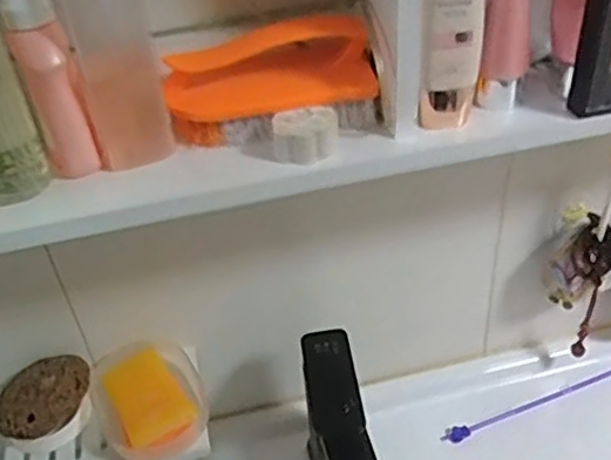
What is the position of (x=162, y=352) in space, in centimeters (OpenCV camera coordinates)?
(-13.2, 11.3, 63.5)

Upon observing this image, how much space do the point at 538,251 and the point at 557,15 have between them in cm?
29.4

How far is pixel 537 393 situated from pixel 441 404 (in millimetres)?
108

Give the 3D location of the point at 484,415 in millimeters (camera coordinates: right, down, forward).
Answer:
(191, 198, 729)

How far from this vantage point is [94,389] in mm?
610

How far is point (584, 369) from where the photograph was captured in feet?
2.467

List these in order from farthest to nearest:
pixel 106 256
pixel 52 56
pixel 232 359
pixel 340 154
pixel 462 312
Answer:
pixel 462 312, pixel 232 359, pixel 106 256, pixel 340 154, pixel 52 56

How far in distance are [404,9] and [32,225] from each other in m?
0.259

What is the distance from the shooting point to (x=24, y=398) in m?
0.571

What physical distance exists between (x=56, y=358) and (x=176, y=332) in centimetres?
10.7

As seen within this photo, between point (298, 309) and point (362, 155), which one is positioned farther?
point (298, 309)

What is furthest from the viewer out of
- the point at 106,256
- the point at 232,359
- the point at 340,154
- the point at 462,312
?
the point at 462,312

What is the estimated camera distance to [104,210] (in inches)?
17.02

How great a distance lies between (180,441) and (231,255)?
0.551 feet

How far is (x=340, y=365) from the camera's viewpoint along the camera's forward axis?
1.937 ft

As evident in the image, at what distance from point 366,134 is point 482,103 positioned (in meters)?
0.089

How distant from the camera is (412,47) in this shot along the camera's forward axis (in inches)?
16.35

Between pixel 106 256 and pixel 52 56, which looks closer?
pixel 52 56

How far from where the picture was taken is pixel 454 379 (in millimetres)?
761

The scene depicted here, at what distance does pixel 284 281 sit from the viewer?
686 mm

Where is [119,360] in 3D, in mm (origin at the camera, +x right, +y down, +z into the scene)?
(-172, 121, 635)

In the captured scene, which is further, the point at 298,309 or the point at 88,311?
the point at 298,309

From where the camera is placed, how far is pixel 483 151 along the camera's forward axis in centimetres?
46.2
